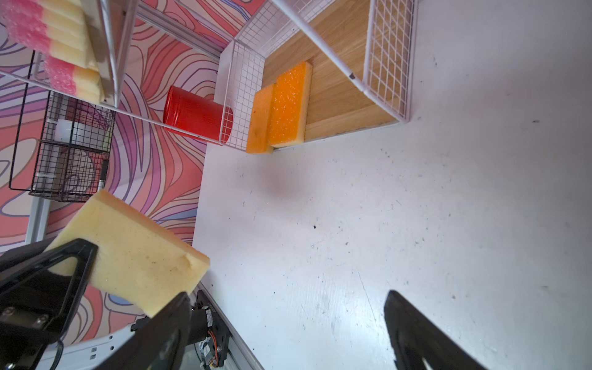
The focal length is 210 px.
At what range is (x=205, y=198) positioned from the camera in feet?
2.166

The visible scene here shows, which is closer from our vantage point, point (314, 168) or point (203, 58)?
point (314, 168)

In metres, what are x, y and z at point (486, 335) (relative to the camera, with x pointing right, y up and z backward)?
(0.147, -0.102, -0.150)

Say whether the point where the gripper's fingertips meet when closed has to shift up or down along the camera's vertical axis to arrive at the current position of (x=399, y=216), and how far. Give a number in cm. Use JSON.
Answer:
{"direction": "up", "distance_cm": 2.0}

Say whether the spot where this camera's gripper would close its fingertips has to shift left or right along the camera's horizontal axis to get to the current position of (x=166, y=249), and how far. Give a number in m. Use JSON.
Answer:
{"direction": "left", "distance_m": 0.107}

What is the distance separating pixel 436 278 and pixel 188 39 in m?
0.894

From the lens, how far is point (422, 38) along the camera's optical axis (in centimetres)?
21.1

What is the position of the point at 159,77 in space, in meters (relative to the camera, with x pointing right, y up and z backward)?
(-0.414, 0.330, -0.687)

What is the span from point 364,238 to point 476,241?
0.094 meters

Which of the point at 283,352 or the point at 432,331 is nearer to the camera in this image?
the point at 432,331

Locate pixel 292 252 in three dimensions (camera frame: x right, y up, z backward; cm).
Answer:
(1.2, -9.9, -31.9)

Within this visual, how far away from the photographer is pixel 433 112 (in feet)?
0.637

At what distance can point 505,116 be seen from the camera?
15.7 centimetres

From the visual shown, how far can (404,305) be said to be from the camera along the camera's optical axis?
80 millimetres

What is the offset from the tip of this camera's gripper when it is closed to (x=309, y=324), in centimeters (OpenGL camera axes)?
(3.4, -12.5, -18.1)

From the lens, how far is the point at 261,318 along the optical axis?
35.7cm

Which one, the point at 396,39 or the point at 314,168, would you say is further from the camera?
the point at 314,168

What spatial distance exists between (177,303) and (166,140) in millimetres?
744

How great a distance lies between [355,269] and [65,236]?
0.270 metres

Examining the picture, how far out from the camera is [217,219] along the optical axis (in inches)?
22.10

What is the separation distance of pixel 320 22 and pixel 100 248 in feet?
1.270

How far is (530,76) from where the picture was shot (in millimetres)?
150

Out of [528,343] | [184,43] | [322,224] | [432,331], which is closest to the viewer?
[432,331]

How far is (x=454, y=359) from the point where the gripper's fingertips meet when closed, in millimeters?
61

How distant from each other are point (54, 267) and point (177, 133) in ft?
2.066

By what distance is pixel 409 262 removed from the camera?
19.4 centimetres

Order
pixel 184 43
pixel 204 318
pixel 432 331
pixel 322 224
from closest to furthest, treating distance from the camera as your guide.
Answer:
pixel 432 331
pixel 322 224
pixel 204 318
pixel 184 43
